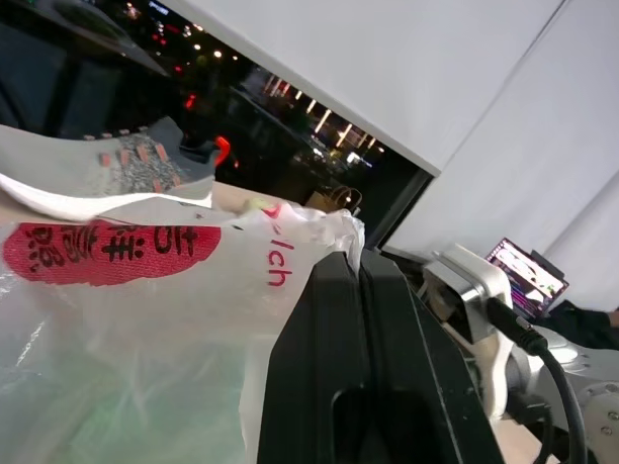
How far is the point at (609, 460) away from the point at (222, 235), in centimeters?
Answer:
26.4
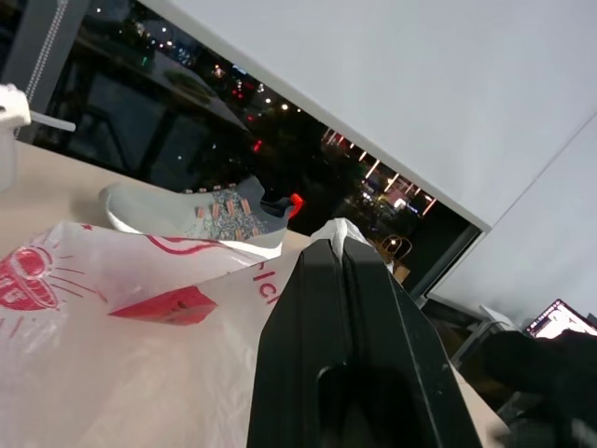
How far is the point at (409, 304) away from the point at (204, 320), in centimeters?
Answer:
8.0
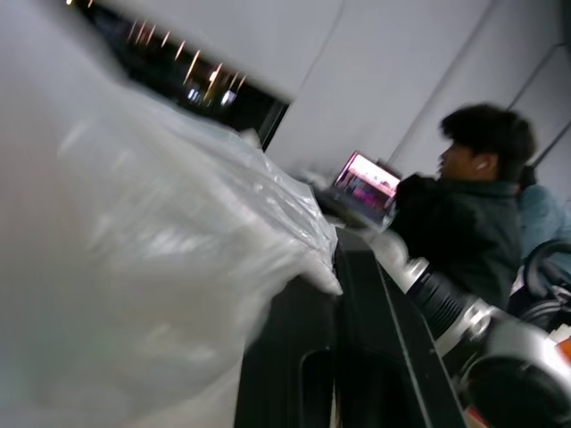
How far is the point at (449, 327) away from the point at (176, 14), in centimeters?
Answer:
104.3
